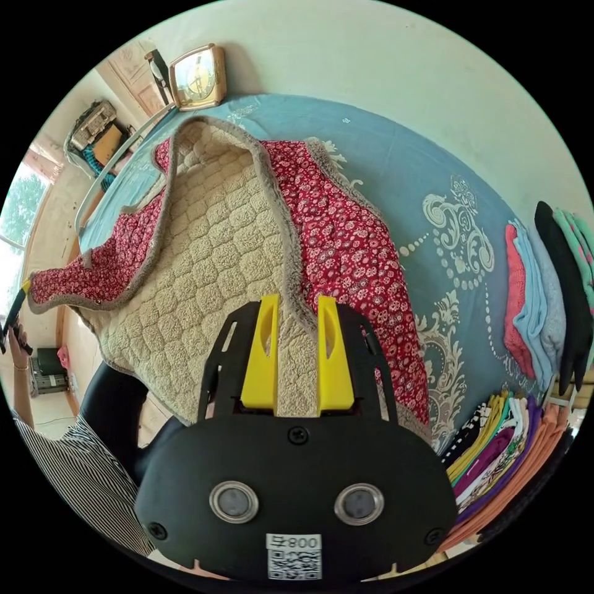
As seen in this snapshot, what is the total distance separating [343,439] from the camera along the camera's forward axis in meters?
0.043

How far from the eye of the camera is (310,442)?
4.3 cm

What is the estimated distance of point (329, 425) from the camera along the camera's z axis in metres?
0.047

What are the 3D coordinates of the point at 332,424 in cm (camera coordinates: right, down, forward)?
(1.0, 3.9, 4.7)

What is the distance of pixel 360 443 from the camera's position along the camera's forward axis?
0.042m

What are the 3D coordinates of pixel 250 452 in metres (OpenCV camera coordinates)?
(-0.015, 0.044, 0.039)

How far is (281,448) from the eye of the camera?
4.1 centimetres

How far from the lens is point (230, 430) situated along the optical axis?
44 mm

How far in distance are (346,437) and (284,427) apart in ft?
0.066

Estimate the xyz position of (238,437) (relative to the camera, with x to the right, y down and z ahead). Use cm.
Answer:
(-1.9, 4.2, 4.2)

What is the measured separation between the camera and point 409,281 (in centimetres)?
28.4

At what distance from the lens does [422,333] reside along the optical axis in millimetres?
270

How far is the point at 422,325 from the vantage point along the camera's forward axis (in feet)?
0.892
